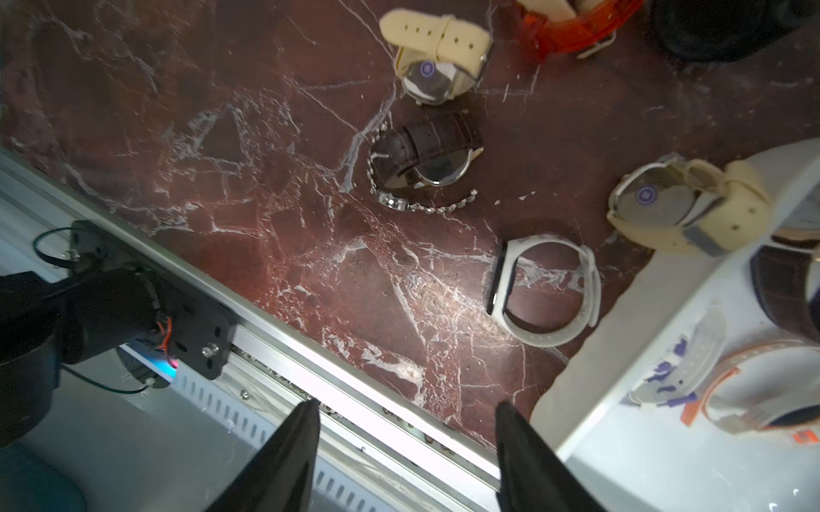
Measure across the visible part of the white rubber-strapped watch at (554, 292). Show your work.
Physical size ~ 6.3 cm
Edge pixels: (493, 281), (600, 301)
Apparent size = sqrt((600 - 493)**2 + (301 - 281)**2) = 109 px
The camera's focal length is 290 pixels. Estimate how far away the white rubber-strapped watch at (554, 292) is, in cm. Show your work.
Depth = focal length * physical size / apparent size = 290 * 6.3 / 109 = 16.8 cm
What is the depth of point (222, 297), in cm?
26.3
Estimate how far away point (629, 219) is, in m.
0.162
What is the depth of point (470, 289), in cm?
20.2
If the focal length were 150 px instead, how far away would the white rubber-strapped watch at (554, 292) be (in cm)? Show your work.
Depth = focal length * physical size / apparent size = 150 * 6.3 / 109 = 8.7 cm
